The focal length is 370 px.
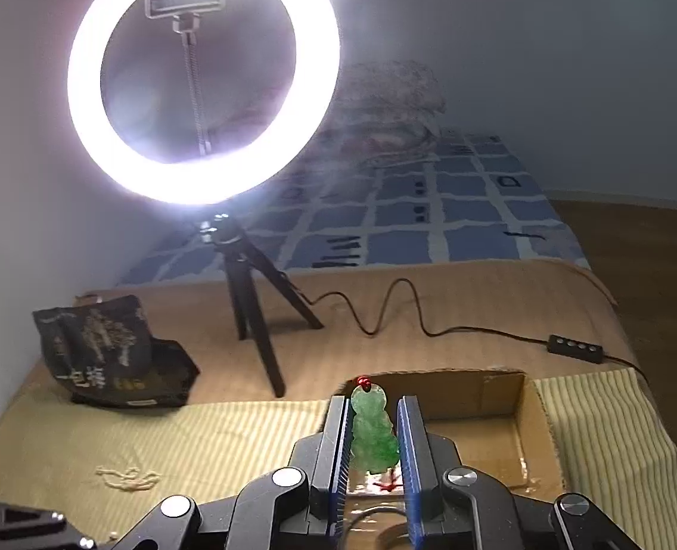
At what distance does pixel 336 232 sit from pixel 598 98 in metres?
1.371

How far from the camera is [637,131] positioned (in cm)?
115.9

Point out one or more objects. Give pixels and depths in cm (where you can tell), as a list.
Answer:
- lit ring light (203,65)
- green jade pendant (376,438): 11.5 cm

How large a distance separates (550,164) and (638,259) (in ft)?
1.980

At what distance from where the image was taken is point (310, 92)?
0.277 meters

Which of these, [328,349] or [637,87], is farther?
[637,87]

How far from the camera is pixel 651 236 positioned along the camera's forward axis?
3.603ft

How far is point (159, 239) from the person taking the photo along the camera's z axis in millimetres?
965

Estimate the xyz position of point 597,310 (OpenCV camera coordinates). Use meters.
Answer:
(0.342, 0.039, 0.398)

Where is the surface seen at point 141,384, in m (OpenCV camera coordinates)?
(-0.233, 0.120, 0.371)

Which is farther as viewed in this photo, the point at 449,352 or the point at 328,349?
the point at 328,349

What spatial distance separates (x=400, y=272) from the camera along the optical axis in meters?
0.554

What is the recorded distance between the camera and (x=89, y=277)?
0.713 metres

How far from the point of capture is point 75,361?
0.393m

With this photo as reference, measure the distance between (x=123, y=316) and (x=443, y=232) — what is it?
0.547 meters

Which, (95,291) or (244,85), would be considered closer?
(244,85)

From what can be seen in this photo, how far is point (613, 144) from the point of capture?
1239mm

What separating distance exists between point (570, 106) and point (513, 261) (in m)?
1.228
